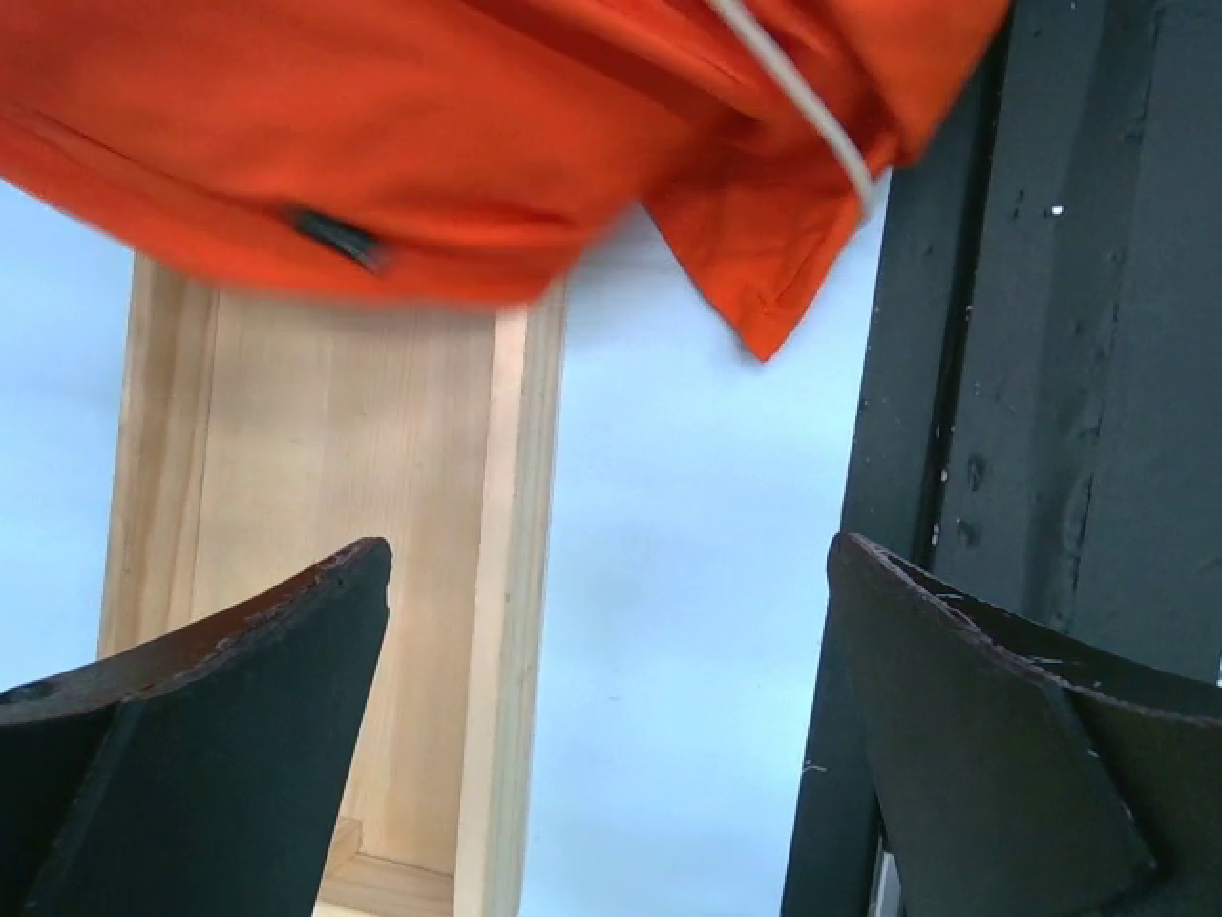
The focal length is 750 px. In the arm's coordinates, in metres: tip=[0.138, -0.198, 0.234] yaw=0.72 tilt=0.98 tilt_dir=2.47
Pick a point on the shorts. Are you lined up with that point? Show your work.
Shorts: at (480, 134)
Going straight down, the gripper lands at: (735, 533)
Offset right in the image ~ -0.076 m
Offset up in the image ~ 0.148 m
Image right, in the arm's axes = (cos(yaw), sin(yaw)) = (cos(0.72), sin(0.72)) = (0.752, 0.659)
Image up, in the arm's axes = (-sin(yaw), cos(yaw)) = (-0.659, 0.752)
Move = offset right * image right + offset up * image up = -0.076 * (0.752, 0.659) + 0.148 * (-0.659, 0.752) = (-0.155, 0.061) m
Target = tip + move = (0.138, -0.198) + (-0.155, 0.061) = (-0.017, -0.137) m
Distance to move = sqrt((-0.155)**2 + 0.061**2) = 0.167 m
Lined up (within 0.02 m)? 0.167 >= 0.02, so no
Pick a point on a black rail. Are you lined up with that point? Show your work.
Black rail: at (1032, 480)
Going straight down, the gripper lands at: (735, 533)
Offset right in the image ~ 0.134 m
Offset up in the image ~ 0.024 m
Image right, in the arm's axes = (cos(yaw), sin(yaw)) = (cos(0.72), sin(0.72)) = (0.752, 0.659)
Image up, in the arm's axes = (-sin(yaw), cos(yaw)) = (-0.659, 0.752)
Move = offset right * image right + offset up * image up = 0.134 * (0.752, 0.659) + 0.024 * (-0.659, 0.752) = (0.085, 0.106) m
Target = tip + move = (0.138, -0.198) + (0.085, 0.106) = (0.223, -0.092) m
Distance to move = sqrt(0.085**2 + 0.106**2) = 0.136 m
Lined up (within 0.02 m)? 0.136 >= 0.02, so no
